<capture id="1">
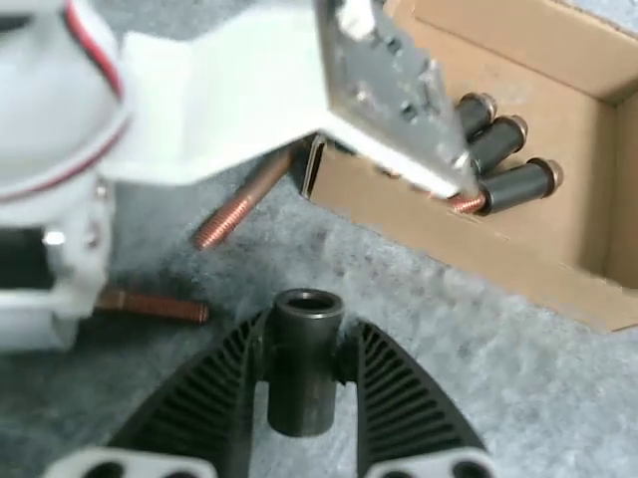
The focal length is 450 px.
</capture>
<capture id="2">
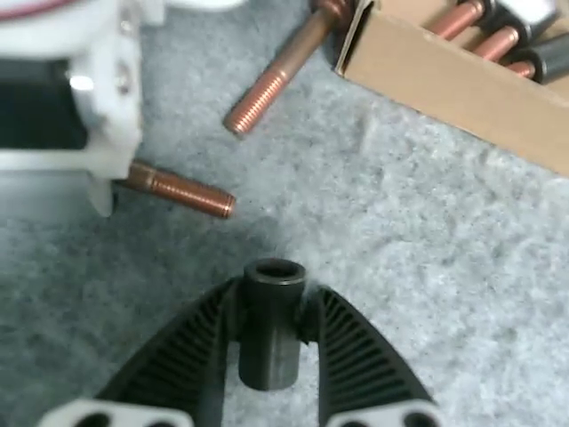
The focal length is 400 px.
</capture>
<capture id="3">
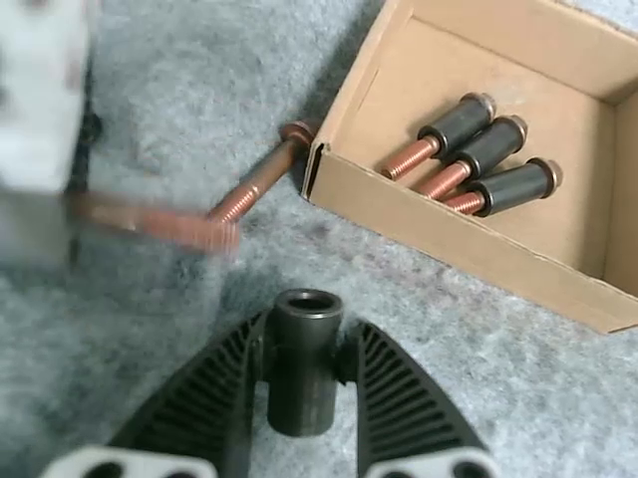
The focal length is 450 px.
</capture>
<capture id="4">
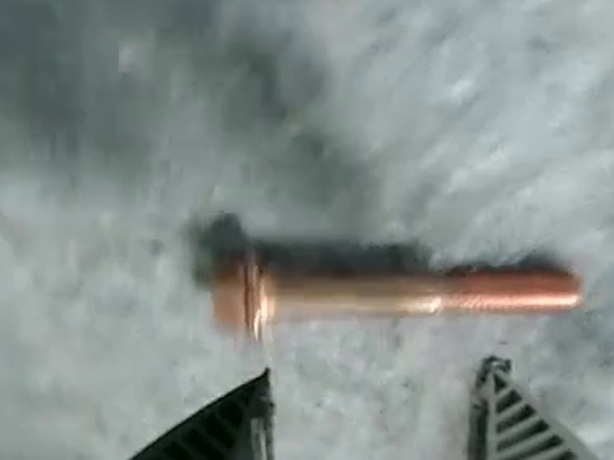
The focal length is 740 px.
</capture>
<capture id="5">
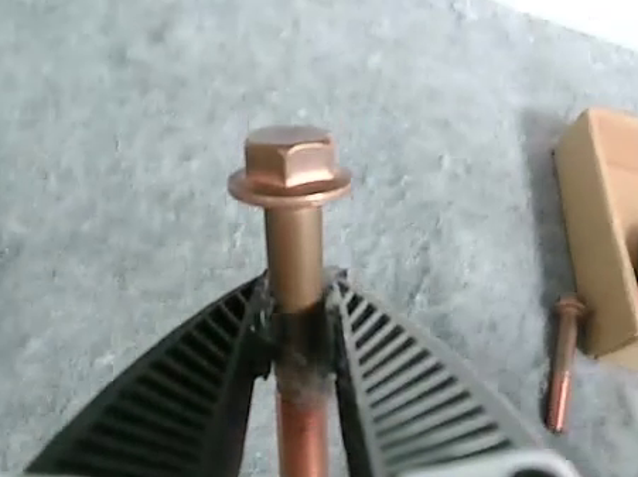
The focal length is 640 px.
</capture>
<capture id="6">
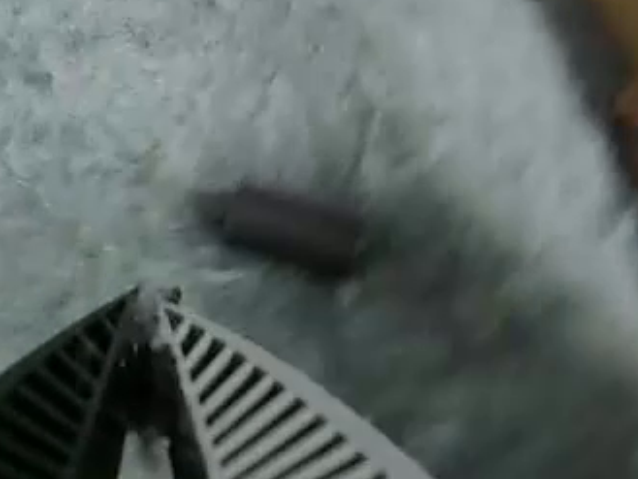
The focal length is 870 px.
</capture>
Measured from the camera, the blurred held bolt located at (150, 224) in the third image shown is 7 in away.
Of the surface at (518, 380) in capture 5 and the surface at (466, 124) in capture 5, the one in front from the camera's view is the surface at (518, 380) in capture 5.
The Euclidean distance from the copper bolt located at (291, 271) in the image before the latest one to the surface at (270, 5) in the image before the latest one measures 14 in.
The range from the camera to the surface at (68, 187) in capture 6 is 9 in.
